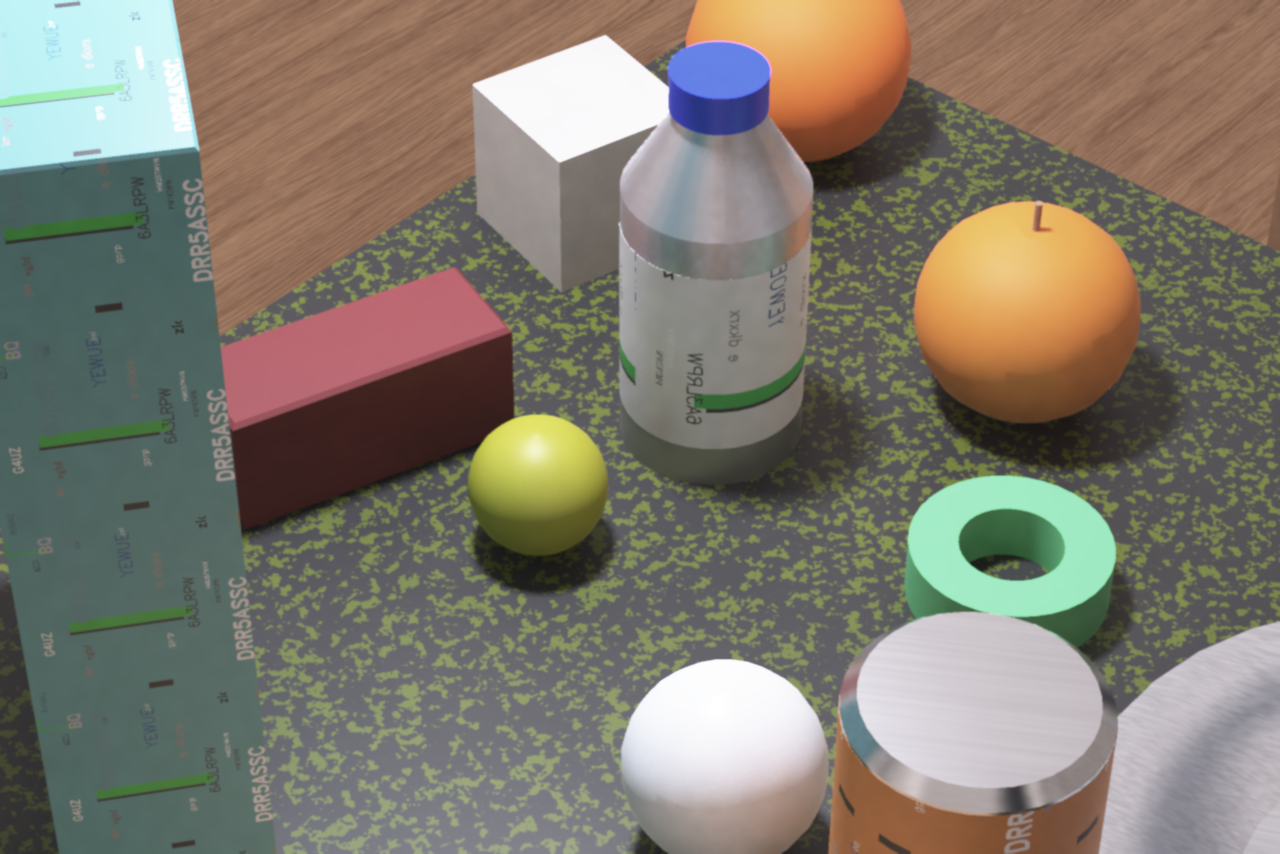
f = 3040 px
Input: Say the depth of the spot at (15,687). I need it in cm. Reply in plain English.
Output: From the lens, the spot at (15,687) is about 88.9cm away.
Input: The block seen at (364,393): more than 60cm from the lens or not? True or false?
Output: True.
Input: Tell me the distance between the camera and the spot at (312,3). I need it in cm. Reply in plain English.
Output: In this image, the depth of the spot at (312,3) is roughly 283.1cm.
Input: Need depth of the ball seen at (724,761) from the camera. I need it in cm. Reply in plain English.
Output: The range from the camera to the ball seen at (724,761) is 80.0cm.
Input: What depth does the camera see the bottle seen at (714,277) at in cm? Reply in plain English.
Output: The bottle seen at (714,277) has a depth from the camera of 90.4cm.
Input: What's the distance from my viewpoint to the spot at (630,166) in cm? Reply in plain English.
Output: The scene depth at the spot at (630,166) is 91.6cm.
